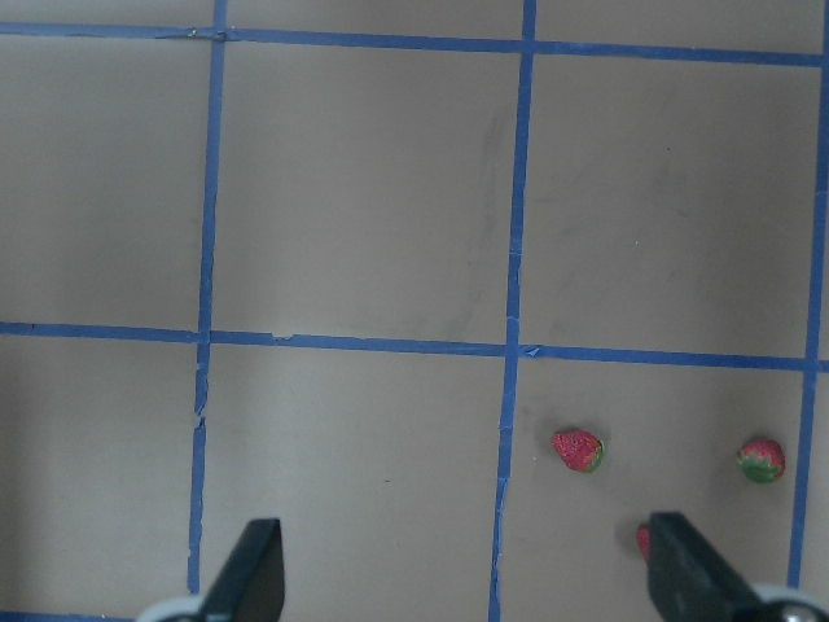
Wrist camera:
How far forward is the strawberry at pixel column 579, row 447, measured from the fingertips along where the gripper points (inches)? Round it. 11in
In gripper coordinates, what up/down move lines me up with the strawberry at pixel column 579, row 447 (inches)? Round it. Down: 3in
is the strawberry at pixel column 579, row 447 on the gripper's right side Yep
